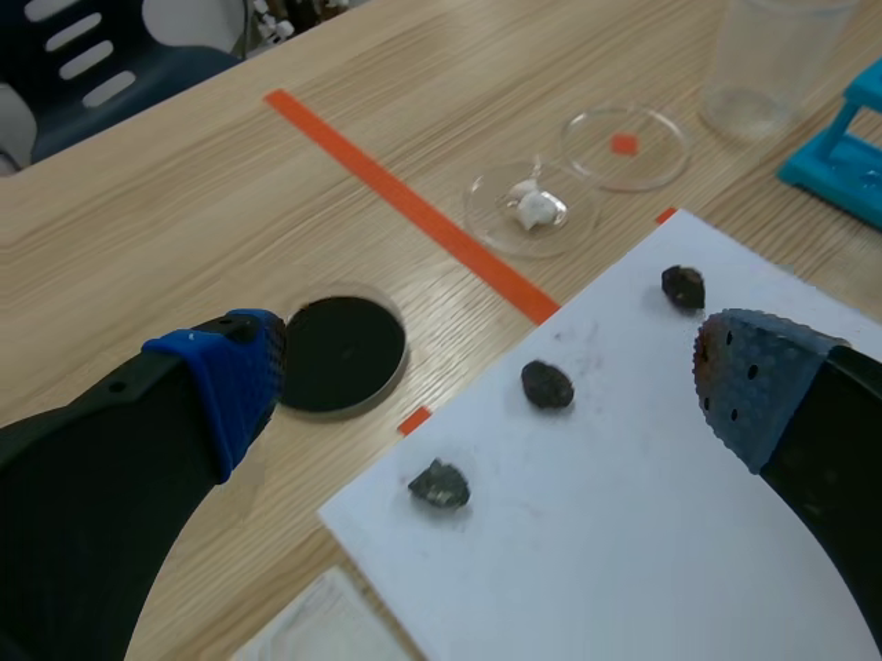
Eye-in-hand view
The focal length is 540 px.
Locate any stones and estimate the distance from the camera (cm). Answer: (547, 384), 28.0 cm
